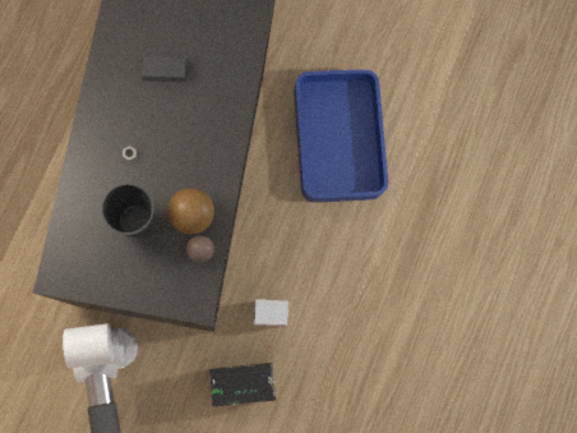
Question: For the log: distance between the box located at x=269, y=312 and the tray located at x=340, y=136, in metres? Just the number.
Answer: 0.39

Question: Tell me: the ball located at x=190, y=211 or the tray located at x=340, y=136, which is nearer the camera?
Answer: ball

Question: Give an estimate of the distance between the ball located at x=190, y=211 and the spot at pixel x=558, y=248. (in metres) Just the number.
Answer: 1.56

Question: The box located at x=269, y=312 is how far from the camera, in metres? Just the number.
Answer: 1.30

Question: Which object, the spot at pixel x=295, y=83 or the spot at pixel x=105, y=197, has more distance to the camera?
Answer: spot at pixel x=295, y=83

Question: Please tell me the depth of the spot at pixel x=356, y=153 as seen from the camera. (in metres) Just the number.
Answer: 1.43

